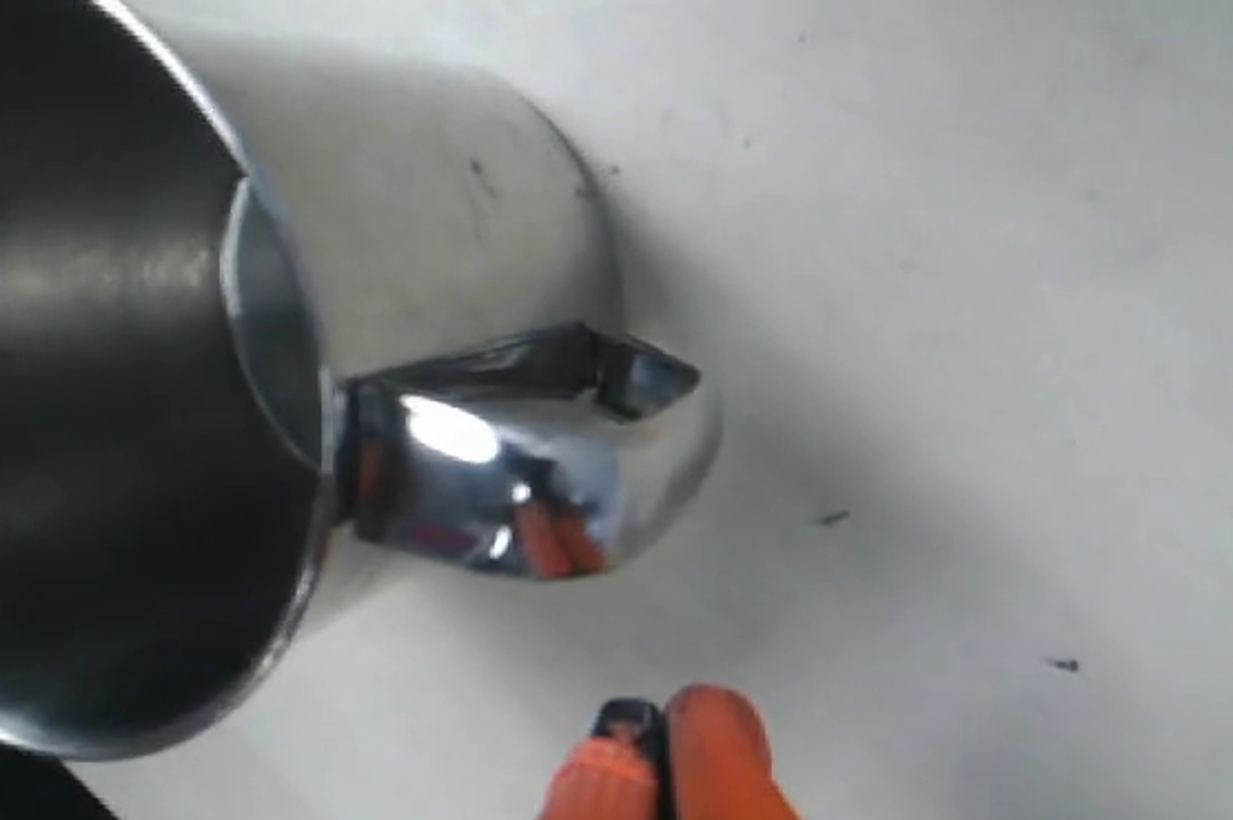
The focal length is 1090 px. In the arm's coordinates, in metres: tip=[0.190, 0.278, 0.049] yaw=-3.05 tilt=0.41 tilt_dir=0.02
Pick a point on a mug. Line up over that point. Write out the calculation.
Mug: pixel (233, 333)
Spot straight below the gripper: (815, 579)
Error right in the picture ~ -0.105 m
Error up in the picture ~ 0.031 m
Picture right, in the arm's axes = (cos(yaw), sin(yaw)) = (cos(-3.05), sin(-3.05)) = (-0.996, -0.091)
Picture up, in the arm's axes = (-sin(yaw), cos(yaw)) = (0.091, -0.996)
Move = error right * picture right + error up * picture up = -0.105 * (-0.996, -0.091) + 0.031 * (0.091, -0.996) = (0.107, -0.021) m
Target = tip + move = (0.190, 0.278) + (0.107, -0.021) = (0.297, 0.257) m
Length of the move = sqrt(0.107**2 + (-0.021)**2) = 0.109 m
Lined up before the move (within 0.02 m)? 0.109 >= 0.02, so no
